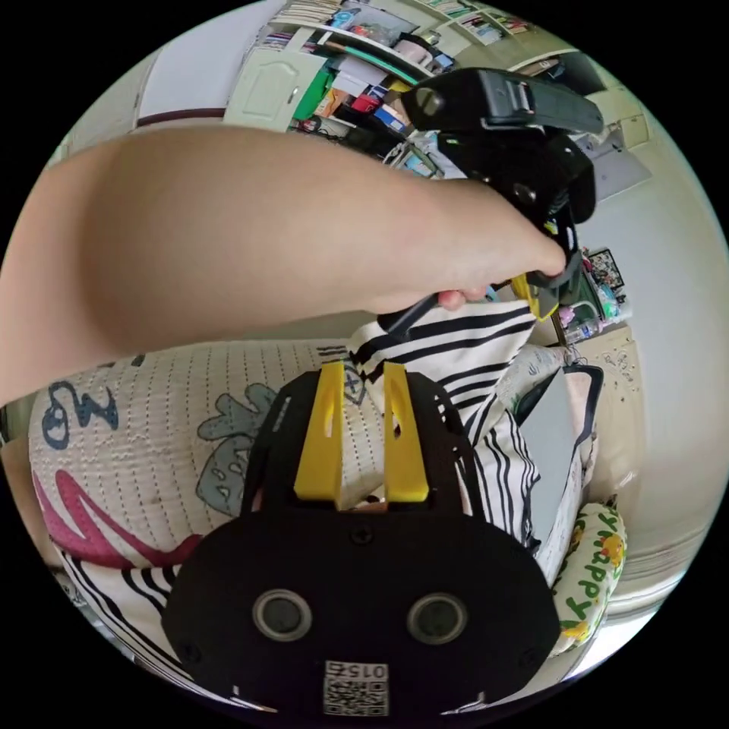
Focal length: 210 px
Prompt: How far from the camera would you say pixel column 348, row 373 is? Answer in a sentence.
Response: Measured from the camera, pixel column 348, row 373 is 18.6 cm away.

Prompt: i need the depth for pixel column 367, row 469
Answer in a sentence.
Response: The camera sees pixel column 367, row 469 at a depth of 16.0 cm.

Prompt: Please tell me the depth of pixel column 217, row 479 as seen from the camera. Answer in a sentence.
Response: The picture puts pixel column 217, row 479 at a depth of 10.3 cm.

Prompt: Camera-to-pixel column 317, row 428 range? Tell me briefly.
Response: The scene depth at pixel column 317, row 428 is 7.9 cm.

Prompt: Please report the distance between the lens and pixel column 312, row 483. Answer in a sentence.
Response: From where the picture was taken, pixel column 312, row 483 is about 6.1 cm away.

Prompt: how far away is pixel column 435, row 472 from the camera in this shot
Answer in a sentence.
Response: The z-distance from the camera to pixel column 435, row 472 is 6.4 cm.

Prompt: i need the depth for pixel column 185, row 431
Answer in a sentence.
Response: Pixel column 185, row 431 appears at a camera distance of 10.2 cm.

